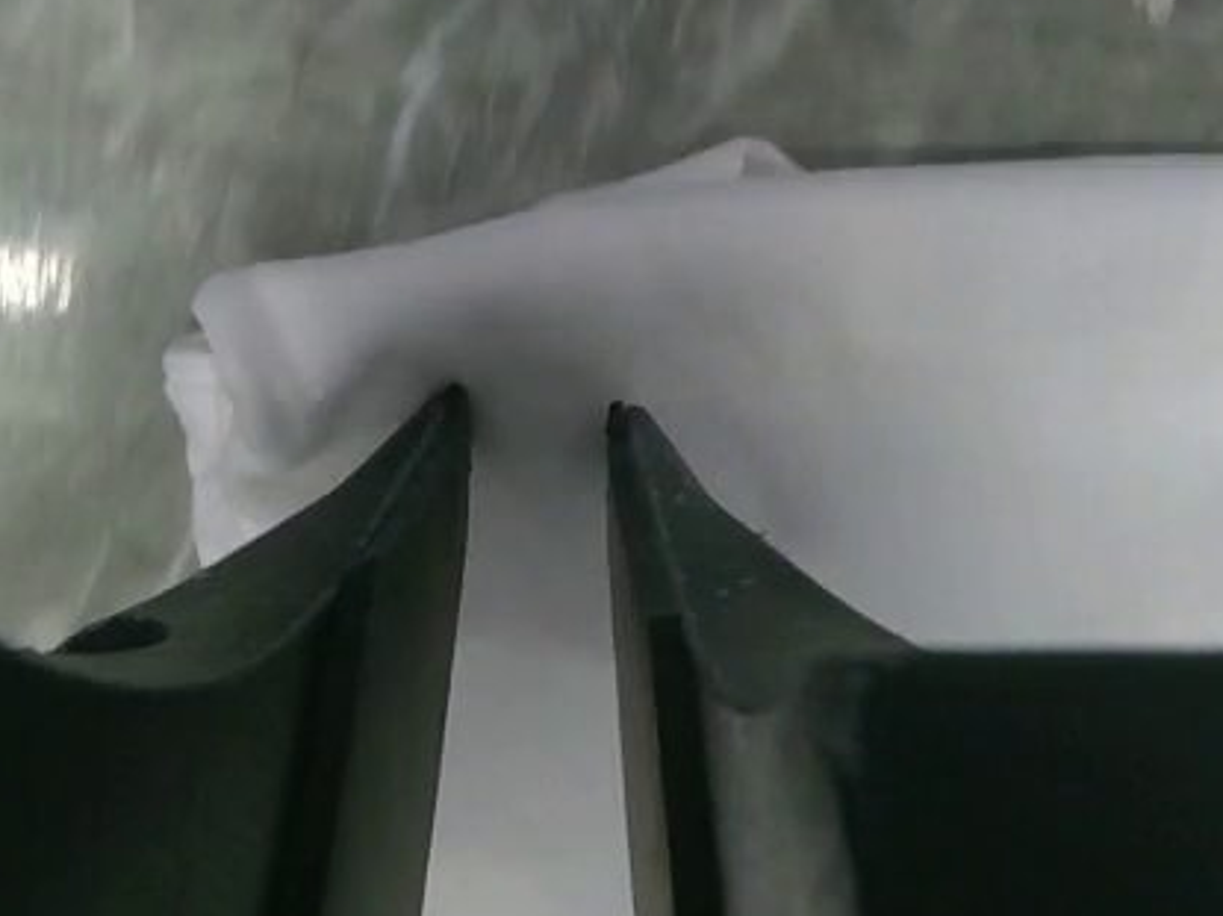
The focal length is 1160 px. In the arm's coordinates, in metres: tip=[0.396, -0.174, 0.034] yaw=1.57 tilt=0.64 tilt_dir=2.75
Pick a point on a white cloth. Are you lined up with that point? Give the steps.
White cloth: pixel (1080, 402)
Going straight down, the gripper lands at: (523, 405)
Error right in the picture: about 0.081 m
Error up in the picture: about -0.004 m
Picture right, in the arm's axes = (cos(yaw), sin(yaw)) = (cos(1.57), sin(1.57)) = (0.001, 1.000)
Picture up, in the arm's axes = (-sin(yaw), cos(yaw)) = (-1.000, 0.001)
Move = error right * picture right + error up * picture up = 0.081 * (0.001, 1.000) + (-0.004) * (-1.000, 0.001) = (0.004, 0.081) m
Goal = tip + move = (0.396, -0.174) + (0.004, 0.081) = (0.400, -0.093) m
Length of the move = sqrt(0.004^2 + 0.081^2) = 0.081 m
Lined up (within 0.02 m)? 0.081 >= 0.02, so no
